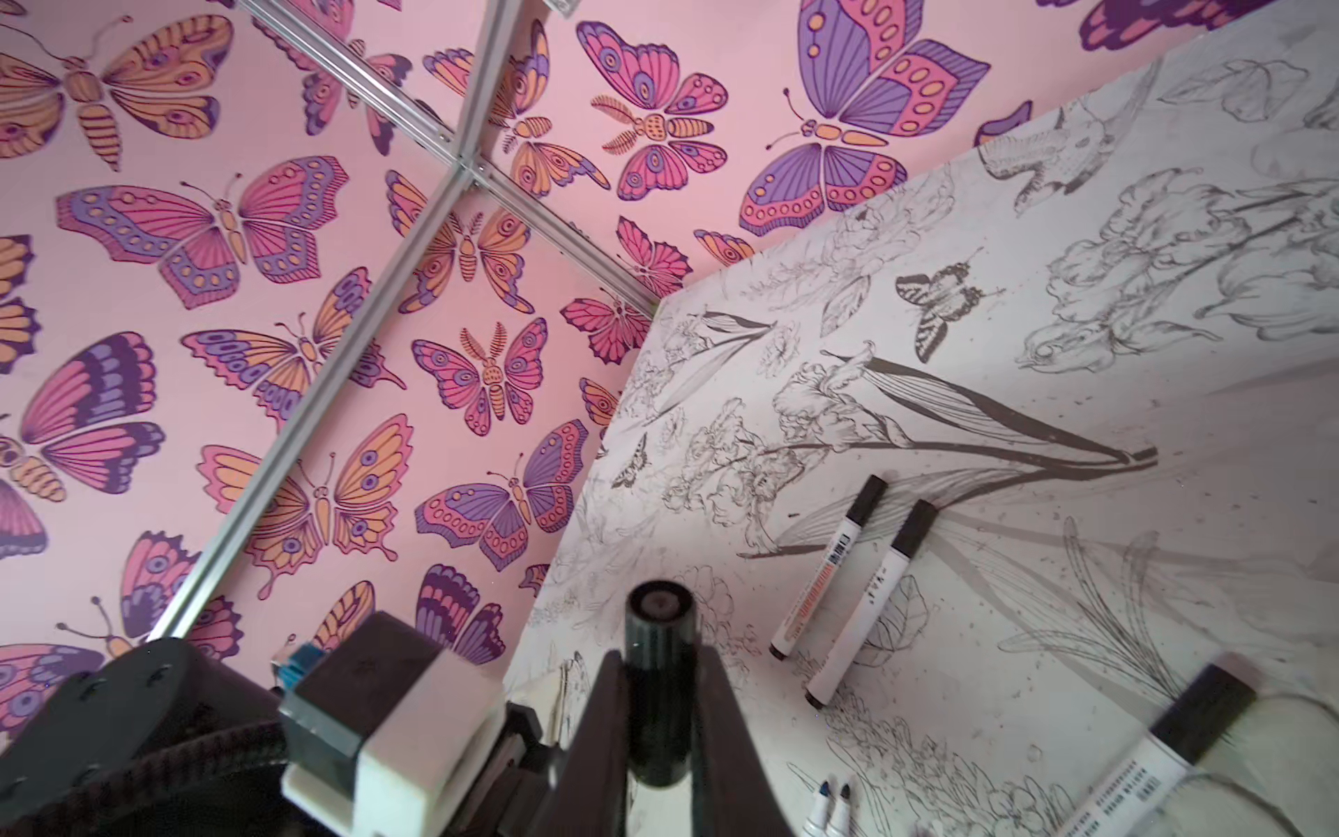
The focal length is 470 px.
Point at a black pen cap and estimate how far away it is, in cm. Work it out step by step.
Pixel: (876, 486)
Edges: (853, 522), (880, 478)
Size in pixels = √((880 − 853)² + (522 − 478)²) = 52 px
True size ≈ 3.4 cm
Distance from the camera = focal length × true size ÷ size in pixels = 470 × 3.4 ÷ 52 = 30.7 cm
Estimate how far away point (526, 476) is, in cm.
78.6
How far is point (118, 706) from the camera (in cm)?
15.5
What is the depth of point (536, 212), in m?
0.788
